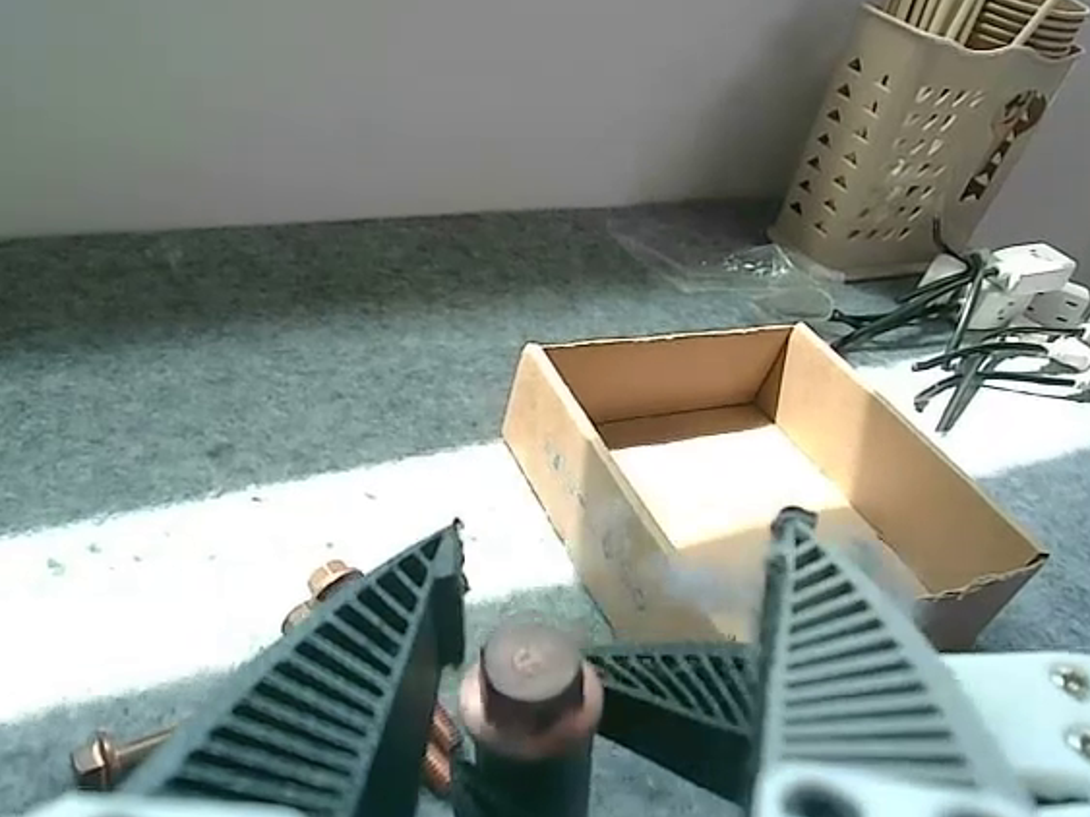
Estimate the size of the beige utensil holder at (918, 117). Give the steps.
Physical size ~ 14.8 cm
Edge pixels: (863, 277), (964, 47)
Size in pixels = sqrt((964 - 863)**2 + (277 - 47)**2) = 251 px
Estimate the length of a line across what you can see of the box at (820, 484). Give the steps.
Physical size ~ 17.9 cm
Edge pixels: (524, 477), (981, 488)
Size in pixels = sqrt((981 - 524)**2 + (488 - 477)**2) = 457 px
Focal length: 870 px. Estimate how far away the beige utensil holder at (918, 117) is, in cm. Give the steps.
Depth = focal length * physical size / size in pixels = 870 * 14.8 / 251 = 51.3 cm
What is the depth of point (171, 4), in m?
0.397
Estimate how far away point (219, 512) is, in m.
0.323
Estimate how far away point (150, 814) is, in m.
0.075
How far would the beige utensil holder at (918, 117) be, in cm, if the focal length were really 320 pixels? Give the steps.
Depth = focal length * physical size / size in pixels = 320 * 14.8 / 251 = 18.9 cm
